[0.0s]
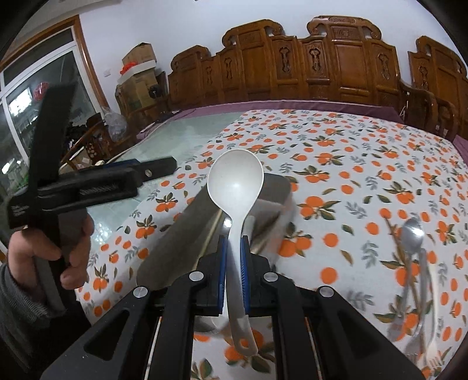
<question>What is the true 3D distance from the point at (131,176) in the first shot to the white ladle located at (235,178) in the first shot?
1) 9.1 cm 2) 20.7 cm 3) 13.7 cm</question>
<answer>1)</answer>
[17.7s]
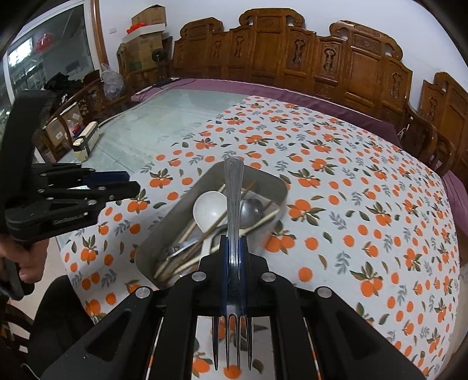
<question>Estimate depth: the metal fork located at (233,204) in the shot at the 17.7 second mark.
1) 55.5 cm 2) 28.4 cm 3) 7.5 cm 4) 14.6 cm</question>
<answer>4)</answer>
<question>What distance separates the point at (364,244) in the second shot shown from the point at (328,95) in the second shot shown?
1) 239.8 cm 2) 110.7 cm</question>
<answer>2)</answer>
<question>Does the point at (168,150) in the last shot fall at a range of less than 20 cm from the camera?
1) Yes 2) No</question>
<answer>2)</answer>
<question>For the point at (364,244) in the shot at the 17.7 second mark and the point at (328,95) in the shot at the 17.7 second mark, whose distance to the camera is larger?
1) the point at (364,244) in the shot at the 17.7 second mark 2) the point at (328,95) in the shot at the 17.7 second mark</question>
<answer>2)</answer>
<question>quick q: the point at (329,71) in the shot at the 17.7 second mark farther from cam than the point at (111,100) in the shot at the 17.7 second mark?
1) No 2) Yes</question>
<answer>1)</answer>
